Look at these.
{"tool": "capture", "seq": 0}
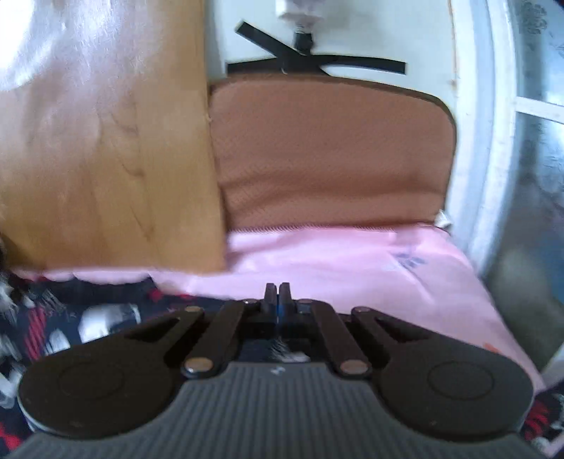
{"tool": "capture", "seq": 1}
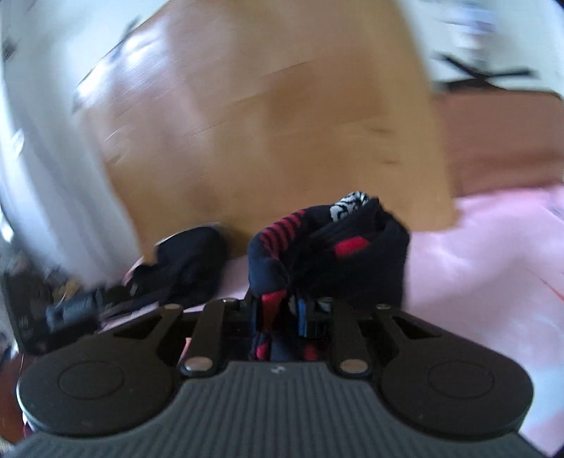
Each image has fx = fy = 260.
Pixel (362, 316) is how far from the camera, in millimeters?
roughly 86 millimetres
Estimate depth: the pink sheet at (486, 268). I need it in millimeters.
roughly 329 millimetres
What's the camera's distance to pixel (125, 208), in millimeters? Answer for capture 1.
roughly 568 millimetres
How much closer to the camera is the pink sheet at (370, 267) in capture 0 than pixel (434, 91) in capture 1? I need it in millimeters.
52 millimetres
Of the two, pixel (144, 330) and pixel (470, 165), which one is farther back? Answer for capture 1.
pixel (470, 165)
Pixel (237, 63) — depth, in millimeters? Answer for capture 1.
roughly 366 millimetres
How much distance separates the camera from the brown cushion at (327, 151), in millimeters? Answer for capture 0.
roughly 207 millimetres
